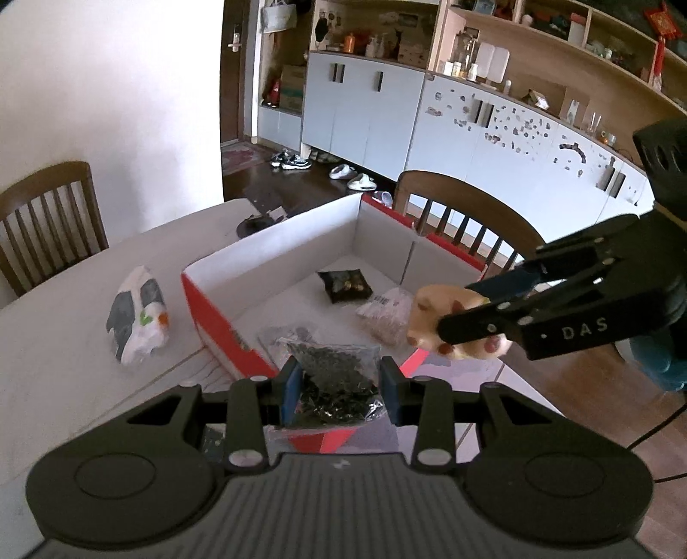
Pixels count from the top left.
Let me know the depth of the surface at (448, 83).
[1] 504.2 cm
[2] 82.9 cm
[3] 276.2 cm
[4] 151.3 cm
[4] 151.3 cm
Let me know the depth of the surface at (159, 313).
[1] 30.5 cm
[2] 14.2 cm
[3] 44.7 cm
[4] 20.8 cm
[1] 30.5 cm
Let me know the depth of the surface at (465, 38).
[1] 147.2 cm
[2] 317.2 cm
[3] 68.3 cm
[1] 147.2 cm
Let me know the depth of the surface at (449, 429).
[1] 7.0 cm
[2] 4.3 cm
[1] 7.0 cm
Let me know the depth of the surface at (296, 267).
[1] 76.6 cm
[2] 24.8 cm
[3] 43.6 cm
[3] 43.6 cm
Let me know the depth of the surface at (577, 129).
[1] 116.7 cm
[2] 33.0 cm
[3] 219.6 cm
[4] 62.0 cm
[1] 116.7 cm
